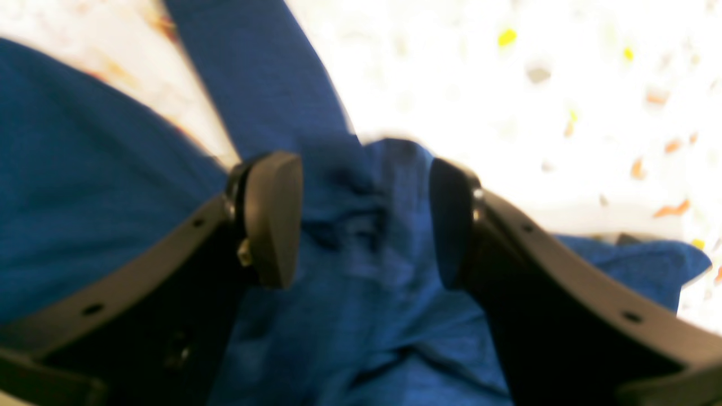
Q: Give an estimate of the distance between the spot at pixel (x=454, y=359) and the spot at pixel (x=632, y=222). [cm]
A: 11.4 cm
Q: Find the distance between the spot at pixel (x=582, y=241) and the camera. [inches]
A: 6.1 in
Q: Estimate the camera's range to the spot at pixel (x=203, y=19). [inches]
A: 5.2 in
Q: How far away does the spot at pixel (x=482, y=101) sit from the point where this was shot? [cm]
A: 14.2 cm
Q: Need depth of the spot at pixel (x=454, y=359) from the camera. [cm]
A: 16.1 cm
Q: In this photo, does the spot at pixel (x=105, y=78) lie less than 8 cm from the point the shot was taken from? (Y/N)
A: N
